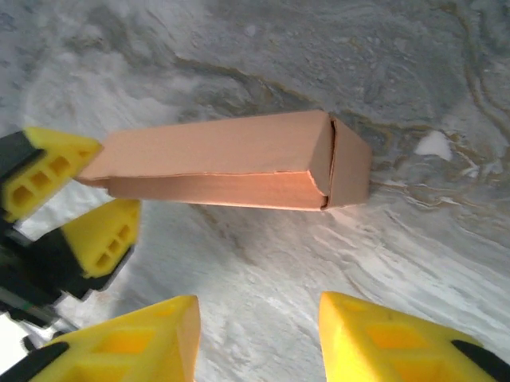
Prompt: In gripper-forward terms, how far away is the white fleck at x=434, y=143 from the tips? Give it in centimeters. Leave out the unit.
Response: 13.0

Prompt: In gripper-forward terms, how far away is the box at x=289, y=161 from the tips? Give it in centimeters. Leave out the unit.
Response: 4.3

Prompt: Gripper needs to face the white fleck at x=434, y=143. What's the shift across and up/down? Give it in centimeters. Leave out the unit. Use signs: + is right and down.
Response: (11.8, -1.3)

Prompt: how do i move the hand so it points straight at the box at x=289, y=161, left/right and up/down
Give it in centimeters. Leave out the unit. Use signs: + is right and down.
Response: (1.2, -3.2)

